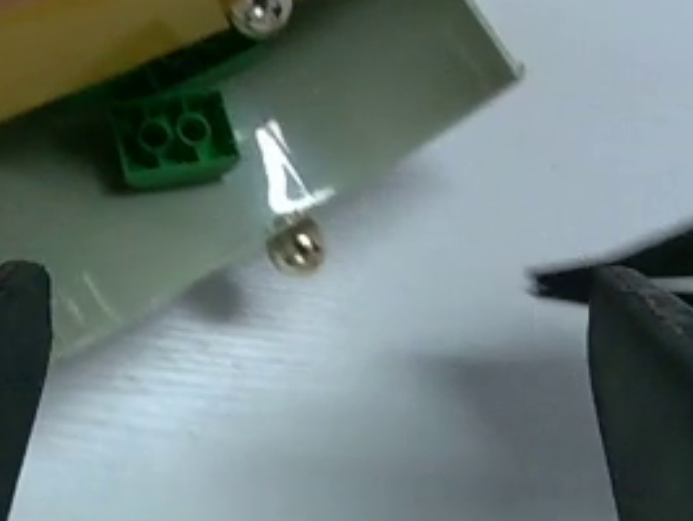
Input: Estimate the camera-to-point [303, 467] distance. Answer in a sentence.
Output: Seen from the camera, point [303, 467] lies at a depth of 44cm.
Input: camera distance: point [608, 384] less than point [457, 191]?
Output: Yes
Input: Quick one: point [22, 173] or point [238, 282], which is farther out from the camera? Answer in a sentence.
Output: Of point [238, 282] and point [22, 173], the one with the larger depth is point [238, 282].
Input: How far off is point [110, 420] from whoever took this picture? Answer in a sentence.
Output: The camera sees point [110, 420] at a depth of 41cm.
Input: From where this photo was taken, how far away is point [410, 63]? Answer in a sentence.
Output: Point [410, 63] appears at a camera distance of 42cm.
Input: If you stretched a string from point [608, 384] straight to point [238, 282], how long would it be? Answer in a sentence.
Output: The distance separating point [608, 384] and point [238, 282] is roughly 31cm.
